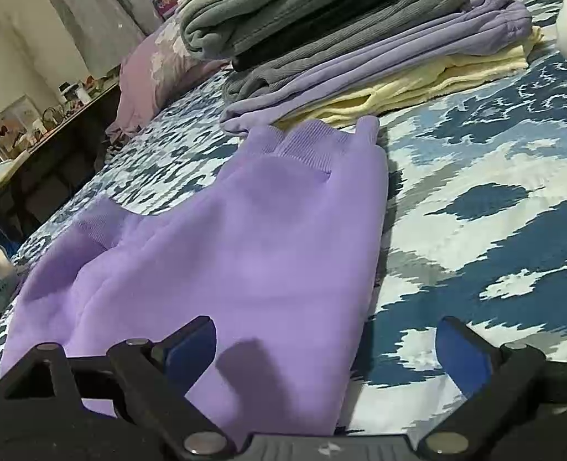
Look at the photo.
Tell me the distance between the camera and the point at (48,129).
1.760 m

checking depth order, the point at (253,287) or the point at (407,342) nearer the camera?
the point at (407,342)

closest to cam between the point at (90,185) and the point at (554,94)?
the point at (554,94)

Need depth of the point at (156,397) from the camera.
0.072 m

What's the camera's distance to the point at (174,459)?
0.056 m

